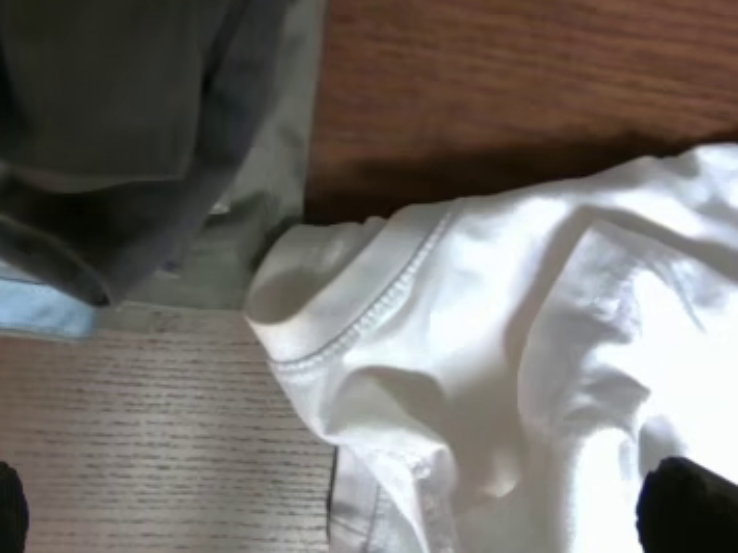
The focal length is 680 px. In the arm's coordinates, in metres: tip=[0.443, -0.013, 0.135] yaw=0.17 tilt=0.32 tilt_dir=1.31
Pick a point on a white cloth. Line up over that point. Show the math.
White cloth: pixel (716, 306)
Where the gripper would land: (284, 310)
Gap right in the image ≈ 0.131 m
Gap up in the image ≈ 0.001 m
Image right, in the arm's axes = (cos(yaw), sin(yaw)) = (cos(0.17), sin(0.17)) = (0.986, 0.169)
Image up, in the arm's axes = (-sin(yaw), cos(yaw)) = (-0.169, 0.986)
Move = gap right × image right + gap up × image up = 0.131 × (0.986, 0.169) + 0.001 × (-0.169, 0.986) = (0.129, 0.023) m
New position = tip + move = (0.443, -0.013) + (0.129, 0.023) = (0.572, 0.010) m
Length of the move = √(0.129² + 0.023²) = 0.131 m
Lined up before the move (within 0.02 m)? 0.131 ≥ 0.02, so no
